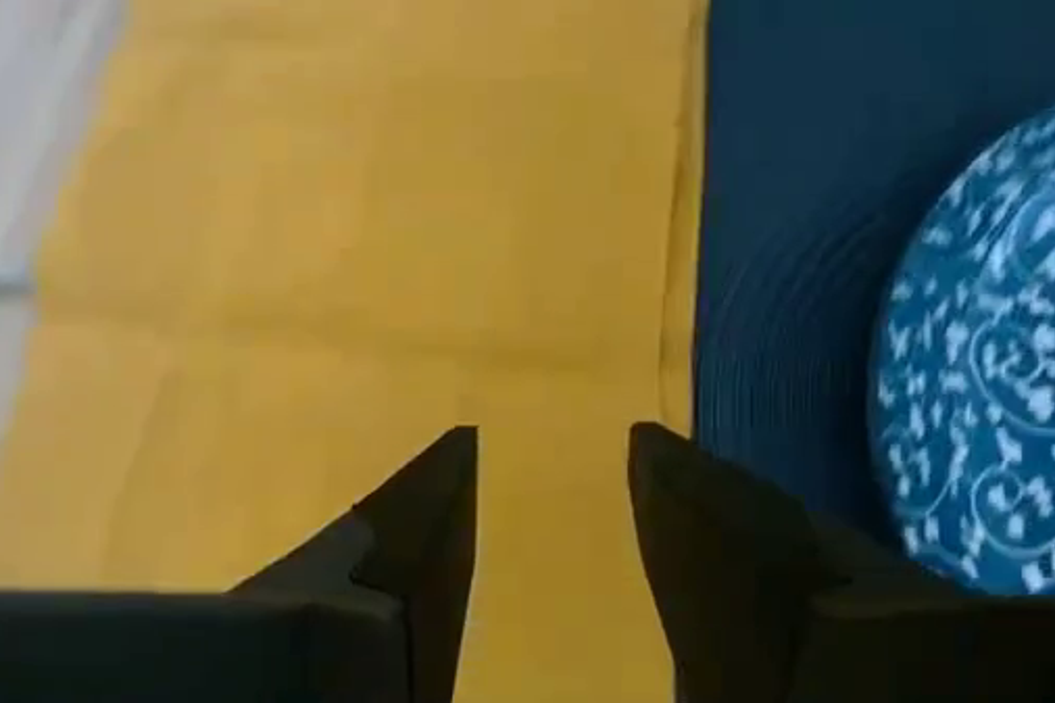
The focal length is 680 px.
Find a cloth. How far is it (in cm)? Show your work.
Position in the image: (365, 261)
Opposite edges: (41, 297), (688, 342)
Apparent span = sqrt((688 - 41)^2 + (342 - 297)^2) = 649 px
True span ≈ 23.3 cm
Distance from the camera = focal length * true span / apparent span = 680 * 23.3 / 649 = 24.4 cm
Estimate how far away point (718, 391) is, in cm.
20.8
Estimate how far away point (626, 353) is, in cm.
21.4
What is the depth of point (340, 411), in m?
0.223
